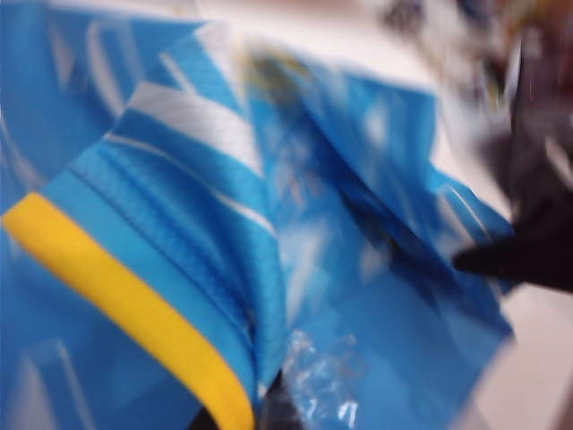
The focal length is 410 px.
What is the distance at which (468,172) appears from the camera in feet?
1.924

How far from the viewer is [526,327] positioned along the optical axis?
47.3 centimetres

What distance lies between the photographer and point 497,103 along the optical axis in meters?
0.761

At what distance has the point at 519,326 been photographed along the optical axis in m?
0.463

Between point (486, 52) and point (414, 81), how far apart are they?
0.786ft

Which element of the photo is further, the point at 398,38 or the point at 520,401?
the point at 398,38

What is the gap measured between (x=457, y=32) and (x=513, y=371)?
0.599 meters

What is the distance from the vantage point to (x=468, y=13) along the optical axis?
0.767m

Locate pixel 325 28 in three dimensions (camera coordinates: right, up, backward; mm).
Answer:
(42, 250, -544)

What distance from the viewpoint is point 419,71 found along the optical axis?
670 mm

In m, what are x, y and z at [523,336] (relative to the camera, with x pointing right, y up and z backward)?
(0.257, -0.135, -0.457)

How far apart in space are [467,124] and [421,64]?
0.414 feet

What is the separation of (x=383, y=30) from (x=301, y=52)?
264 millimetres

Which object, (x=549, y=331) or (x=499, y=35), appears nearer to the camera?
(x=549, y=331)

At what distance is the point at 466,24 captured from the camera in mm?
753

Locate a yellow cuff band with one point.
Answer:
(134, 304)

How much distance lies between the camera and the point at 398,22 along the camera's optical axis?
727 millimetres
